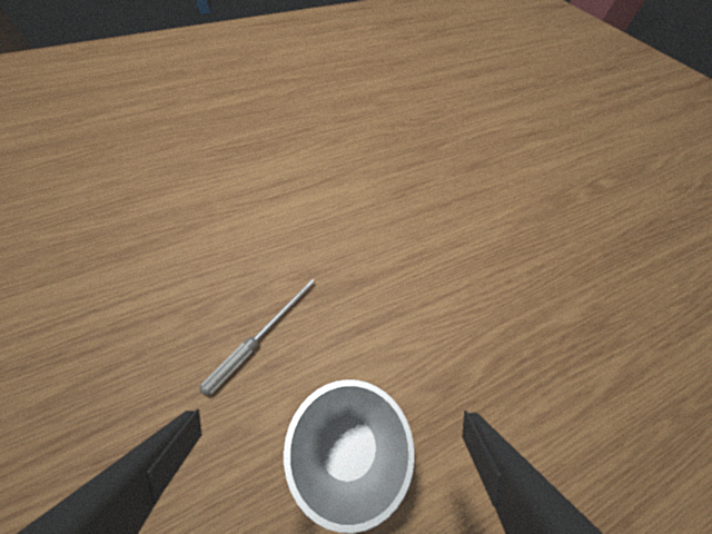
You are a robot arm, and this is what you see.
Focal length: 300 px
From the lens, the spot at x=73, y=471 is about 0.242 m away.
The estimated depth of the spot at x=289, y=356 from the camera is 0.294 m.
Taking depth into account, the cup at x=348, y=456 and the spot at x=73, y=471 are 0.221 m apart.
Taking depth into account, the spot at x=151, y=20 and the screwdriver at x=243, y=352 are 2.685 m apart.
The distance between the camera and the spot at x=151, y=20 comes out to 1.967 m.
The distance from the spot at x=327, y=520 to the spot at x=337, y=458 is 0.094 m.
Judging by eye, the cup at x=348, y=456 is 0.250 m from the camera.
